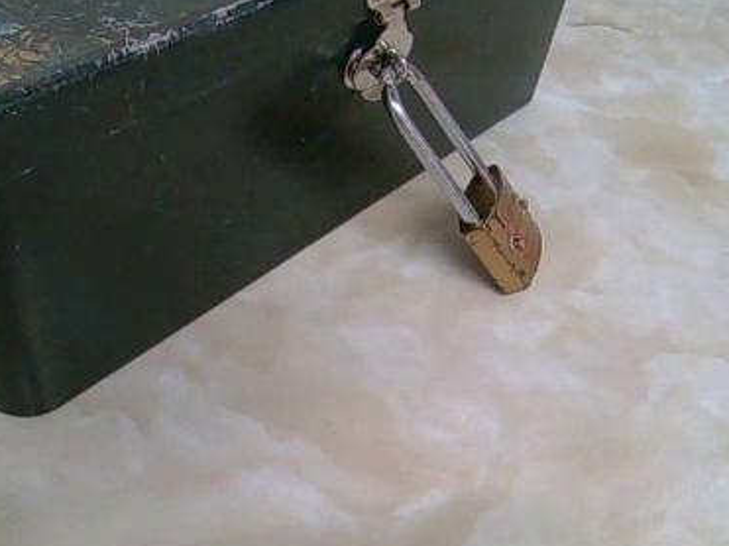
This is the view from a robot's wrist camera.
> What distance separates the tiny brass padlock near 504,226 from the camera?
22.8 centimeters.
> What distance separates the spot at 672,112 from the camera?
32.7 centimeters.
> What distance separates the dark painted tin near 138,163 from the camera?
16.2 centimeters.
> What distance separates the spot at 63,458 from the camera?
17.2 centimeters.
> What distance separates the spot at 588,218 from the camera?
26.9 centimeters.
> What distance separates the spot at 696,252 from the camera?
26.3 centimeters.
